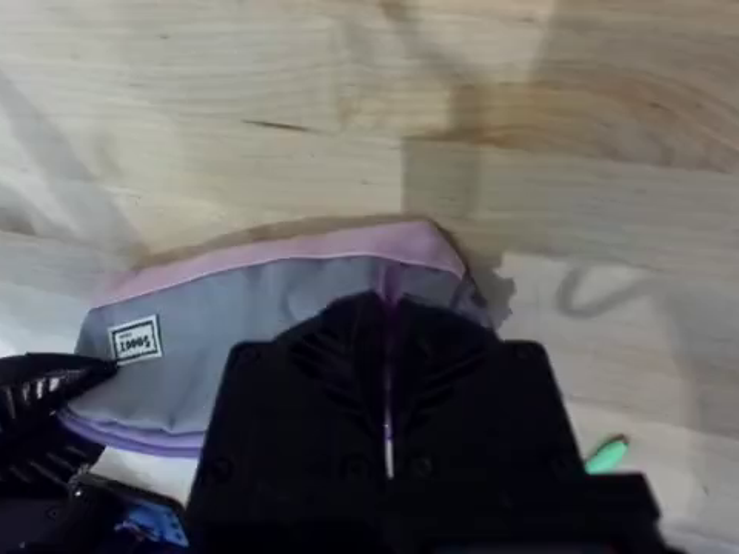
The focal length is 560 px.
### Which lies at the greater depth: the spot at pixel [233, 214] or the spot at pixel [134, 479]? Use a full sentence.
Checking the spot at pixel [233, 214] against the spot at pixel [134, 479], the farther from the camera turns out to be the spot at pixel [134, 479].

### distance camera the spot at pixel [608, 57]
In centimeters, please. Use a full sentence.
From where the picture was taken, the spot at pixel [608, 57] is about 18.6 centimetres away.

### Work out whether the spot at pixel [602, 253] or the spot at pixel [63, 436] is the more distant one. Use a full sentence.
Measured from the camera, the farther of the spot at pixel [602, 253] and the spot at pixel [63, 436] is the spot at pixel [63, 436].

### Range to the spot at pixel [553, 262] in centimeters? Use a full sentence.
From where the picture was taken, the spot at pixel [553, 262] is about 24.2 centimetres away.

